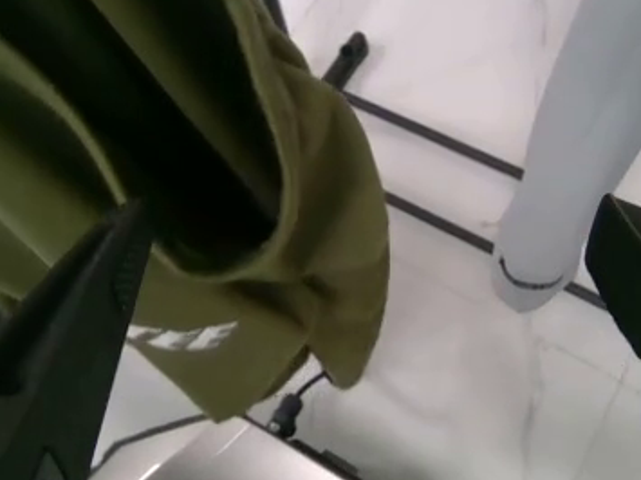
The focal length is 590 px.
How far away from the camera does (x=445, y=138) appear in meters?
1.03

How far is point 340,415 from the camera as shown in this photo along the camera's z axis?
2.951 ft

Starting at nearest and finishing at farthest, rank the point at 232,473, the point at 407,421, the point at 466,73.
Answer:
the point at 232,473 < the point at 407,421 < the point at 466,73

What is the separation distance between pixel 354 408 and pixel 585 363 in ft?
1.17

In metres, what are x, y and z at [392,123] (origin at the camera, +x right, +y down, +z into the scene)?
(0.133, -0.213, 1.059)

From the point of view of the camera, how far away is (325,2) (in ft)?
3.88

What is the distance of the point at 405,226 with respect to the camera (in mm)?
988

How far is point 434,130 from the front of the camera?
3.403ft

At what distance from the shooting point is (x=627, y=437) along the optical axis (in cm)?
83.0

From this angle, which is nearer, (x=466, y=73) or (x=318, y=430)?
(x=318, y=430)

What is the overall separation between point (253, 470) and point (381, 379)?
30.9 cm

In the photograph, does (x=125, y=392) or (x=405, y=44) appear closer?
(x=125, y=392)

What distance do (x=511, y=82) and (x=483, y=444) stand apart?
2.088 feet

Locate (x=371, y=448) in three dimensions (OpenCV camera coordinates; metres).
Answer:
(0.077, 0.312, 0.878)

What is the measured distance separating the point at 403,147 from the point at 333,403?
459 mm

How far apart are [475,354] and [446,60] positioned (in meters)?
0.55

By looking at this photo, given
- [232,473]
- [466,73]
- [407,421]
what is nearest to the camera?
[232,473]

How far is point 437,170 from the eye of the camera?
101.5cm

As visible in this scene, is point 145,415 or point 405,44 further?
point 405,44

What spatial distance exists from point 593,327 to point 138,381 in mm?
727

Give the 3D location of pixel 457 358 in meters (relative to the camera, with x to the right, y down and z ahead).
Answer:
(0.214, 0.183, 0.905)

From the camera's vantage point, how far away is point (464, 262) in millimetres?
954

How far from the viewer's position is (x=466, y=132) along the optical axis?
3.400ft
